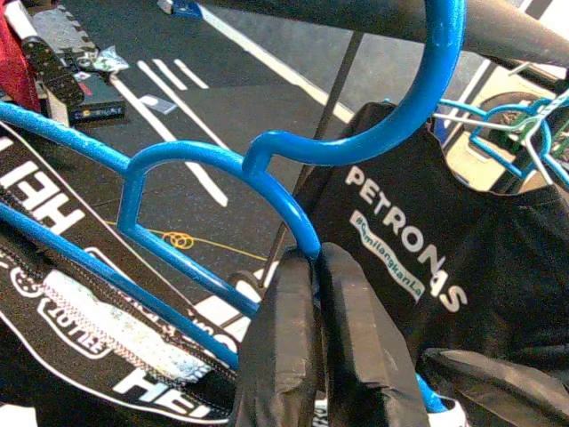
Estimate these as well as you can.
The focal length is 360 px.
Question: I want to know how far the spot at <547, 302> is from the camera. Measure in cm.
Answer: 38.6 cm

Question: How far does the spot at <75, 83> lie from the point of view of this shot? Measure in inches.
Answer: 35.9 in

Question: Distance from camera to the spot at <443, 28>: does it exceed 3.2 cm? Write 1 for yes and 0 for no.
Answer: 1

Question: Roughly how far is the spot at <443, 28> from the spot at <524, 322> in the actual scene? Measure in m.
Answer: 0.445 m

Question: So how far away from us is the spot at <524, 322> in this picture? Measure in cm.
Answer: 40.5 cm

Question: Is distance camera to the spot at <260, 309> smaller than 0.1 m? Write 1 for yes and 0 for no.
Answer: 1

